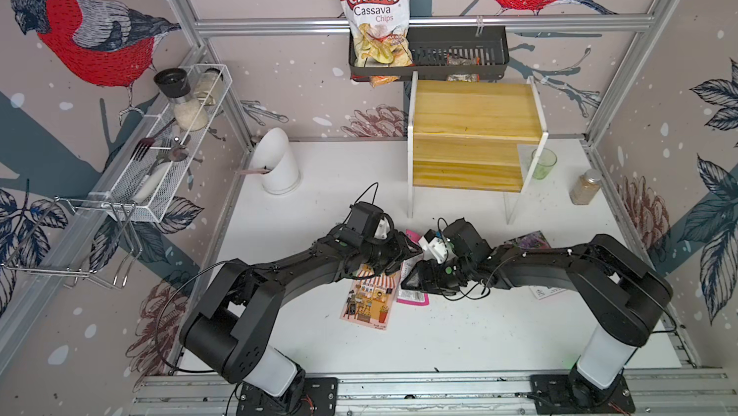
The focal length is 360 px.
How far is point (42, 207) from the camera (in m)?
0.580
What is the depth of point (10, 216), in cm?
53.3
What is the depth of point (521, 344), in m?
0.822
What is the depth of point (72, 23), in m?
0.633
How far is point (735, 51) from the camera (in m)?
0.726
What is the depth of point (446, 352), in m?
0.815
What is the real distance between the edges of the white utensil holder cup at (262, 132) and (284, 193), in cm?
19.1
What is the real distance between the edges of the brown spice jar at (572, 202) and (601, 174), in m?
0.118
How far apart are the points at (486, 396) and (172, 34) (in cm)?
111.5
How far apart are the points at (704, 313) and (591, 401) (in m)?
0.404
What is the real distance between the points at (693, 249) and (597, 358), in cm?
46.9
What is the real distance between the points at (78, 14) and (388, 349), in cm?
90.3
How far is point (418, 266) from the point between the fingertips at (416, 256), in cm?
7.0
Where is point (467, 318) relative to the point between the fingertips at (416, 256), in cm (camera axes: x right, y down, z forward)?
12.1, 14.2, -1.7
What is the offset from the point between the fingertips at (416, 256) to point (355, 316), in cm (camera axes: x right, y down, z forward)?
-14.4, 13.7, -1.8
